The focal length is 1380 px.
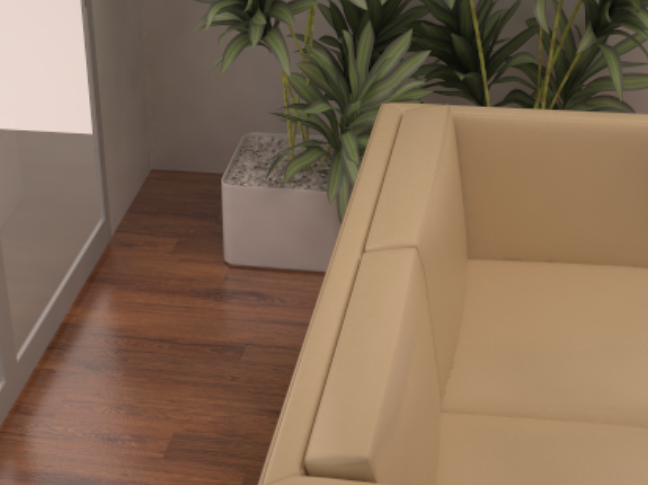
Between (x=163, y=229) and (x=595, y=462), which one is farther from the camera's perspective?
(x=163, y=229)

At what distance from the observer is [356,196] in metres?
3.50

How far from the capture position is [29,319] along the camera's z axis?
4141 mm

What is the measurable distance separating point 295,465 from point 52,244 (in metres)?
1.98

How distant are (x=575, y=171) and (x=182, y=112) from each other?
6.15 ft

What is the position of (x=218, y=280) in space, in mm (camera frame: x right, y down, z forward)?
(-356, 127, 4715)

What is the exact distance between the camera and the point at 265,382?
4186 millimetres

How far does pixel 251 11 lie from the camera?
170 inches

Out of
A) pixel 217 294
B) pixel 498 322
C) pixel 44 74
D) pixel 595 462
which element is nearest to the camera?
pixel 595 462

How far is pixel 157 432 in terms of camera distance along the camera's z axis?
3.95 m

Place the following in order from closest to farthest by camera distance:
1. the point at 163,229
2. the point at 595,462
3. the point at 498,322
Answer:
the point at 595,462, the point at 498,322, the point at 163,229

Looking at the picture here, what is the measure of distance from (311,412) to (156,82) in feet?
9.24

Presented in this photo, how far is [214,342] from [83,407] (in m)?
0.51

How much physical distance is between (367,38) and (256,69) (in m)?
0.82

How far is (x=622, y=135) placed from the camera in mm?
3878

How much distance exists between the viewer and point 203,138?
17.6 feet

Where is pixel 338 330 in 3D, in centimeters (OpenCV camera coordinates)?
(3, 19, 296)

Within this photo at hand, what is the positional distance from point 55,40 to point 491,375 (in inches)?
67.1

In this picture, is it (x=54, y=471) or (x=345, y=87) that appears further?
(x=345, y=87)

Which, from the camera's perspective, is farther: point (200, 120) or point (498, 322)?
point (200, 120)

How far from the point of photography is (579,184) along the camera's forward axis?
3.94 metres

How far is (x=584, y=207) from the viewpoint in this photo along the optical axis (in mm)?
3960

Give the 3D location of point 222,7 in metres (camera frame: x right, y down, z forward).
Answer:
(-0.31, -0.70, 4.23)
